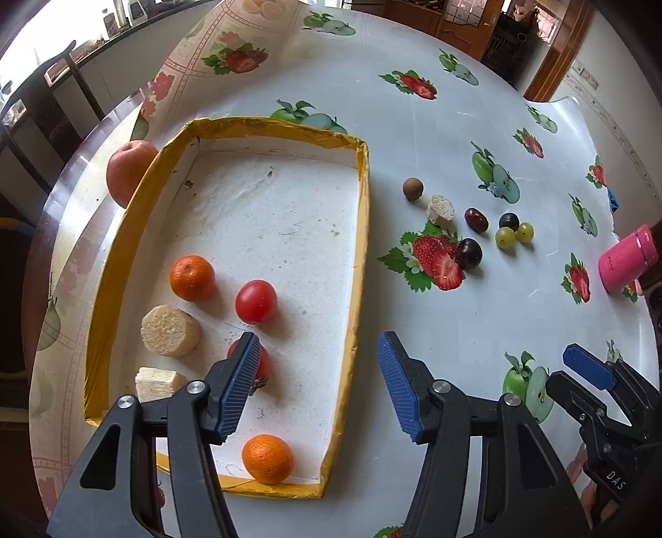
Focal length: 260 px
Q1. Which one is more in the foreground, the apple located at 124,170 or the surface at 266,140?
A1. Going with the apple located at 124,170.

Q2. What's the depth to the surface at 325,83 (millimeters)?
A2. I'd estimate 263 millimeters.

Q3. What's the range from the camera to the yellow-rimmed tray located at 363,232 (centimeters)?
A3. I'd say 17.9 centimeters.

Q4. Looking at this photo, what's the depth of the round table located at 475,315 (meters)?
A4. The depth is 0.201 meters.

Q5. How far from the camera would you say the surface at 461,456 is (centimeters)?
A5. I'd estimate 4.5 centimeters.

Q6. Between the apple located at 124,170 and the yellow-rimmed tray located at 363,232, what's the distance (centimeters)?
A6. Somewhere around 22.2 centimeters.

